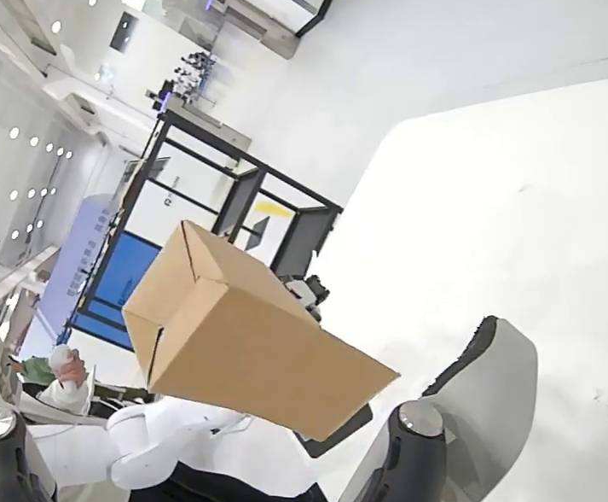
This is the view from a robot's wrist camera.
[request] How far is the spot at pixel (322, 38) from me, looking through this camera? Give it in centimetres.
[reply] 408.3
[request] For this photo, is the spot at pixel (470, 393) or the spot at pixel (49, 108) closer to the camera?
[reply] spot at pixel (470, 393)
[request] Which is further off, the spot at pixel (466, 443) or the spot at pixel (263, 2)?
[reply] spot at pixel (263, 2)
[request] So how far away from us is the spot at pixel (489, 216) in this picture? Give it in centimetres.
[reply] 56.1
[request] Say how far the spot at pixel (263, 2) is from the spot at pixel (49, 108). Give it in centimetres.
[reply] 342.5
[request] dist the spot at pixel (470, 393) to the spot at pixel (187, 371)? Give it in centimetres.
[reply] 17.2
